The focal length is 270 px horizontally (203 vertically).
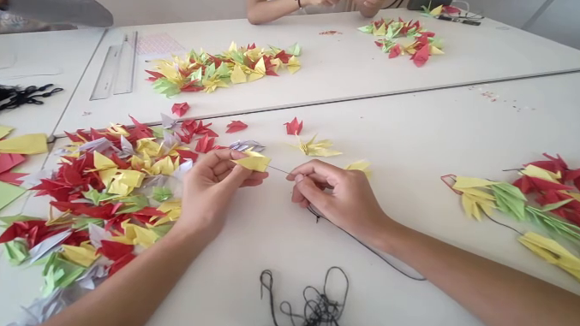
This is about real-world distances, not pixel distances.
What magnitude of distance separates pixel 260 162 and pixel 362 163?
153mm

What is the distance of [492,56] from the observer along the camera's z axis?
0.652m

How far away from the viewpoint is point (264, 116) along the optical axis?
1.543 feet

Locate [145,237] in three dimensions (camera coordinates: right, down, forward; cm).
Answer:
(-16.0, 10.6, 31.1)

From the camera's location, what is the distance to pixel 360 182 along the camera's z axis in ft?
1.007

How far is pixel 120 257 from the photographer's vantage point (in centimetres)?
30.9

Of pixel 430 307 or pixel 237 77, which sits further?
pixel 237 77

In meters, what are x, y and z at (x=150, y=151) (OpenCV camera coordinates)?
(-0.210, -0.024, 0.397)

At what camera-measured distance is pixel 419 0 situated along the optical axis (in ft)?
2.900

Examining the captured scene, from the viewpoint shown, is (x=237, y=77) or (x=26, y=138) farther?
(x=237, y=77)

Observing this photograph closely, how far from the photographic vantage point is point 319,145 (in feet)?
1.331

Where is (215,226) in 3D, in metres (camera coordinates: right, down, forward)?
(-0.080, 0.087, 0.302)

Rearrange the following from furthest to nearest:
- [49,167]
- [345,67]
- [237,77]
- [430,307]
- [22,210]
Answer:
1. [345,67]
2. [237,77]
3. [49,167]
4. [22,210]
5. [430,307]

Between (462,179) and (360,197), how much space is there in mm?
189

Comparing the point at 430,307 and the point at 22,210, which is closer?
the point at 430,307

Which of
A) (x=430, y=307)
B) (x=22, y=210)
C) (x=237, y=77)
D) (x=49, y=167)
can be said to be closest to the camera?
(x=430, y=307)

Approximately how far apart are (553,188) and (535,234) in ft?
0.289

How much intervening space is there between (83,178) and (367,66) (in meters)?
0.612

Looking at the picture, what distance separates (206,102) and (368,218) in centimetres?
37.1

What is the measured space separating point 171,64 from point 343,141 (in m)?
0.422

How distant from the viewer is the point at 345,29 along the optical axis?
766 mm

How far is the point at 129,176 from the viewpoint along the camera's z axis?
1.057ft

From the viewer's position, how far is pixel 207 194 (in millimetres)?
291
